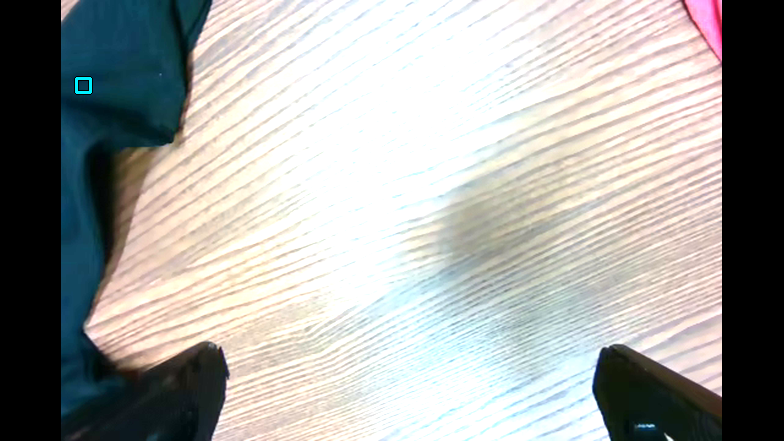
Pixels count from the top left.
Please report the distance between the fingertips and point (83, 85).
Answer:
The fingertips are 29.9 cm from point (83, 85).
